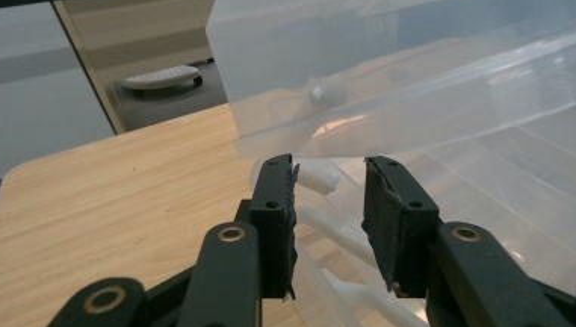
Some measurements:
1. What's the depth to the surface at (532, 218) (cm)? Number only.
28.3
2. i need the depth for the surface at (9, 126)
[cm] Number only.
118.3
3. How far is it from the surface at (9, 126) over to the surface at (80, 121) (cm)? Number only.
21.3
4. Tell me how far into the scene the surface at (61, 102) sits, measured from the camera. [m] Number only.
1.219
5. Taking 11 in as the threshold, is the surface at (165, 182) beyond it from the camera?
yes
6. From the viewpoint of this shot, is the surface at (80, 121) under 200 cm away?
yes
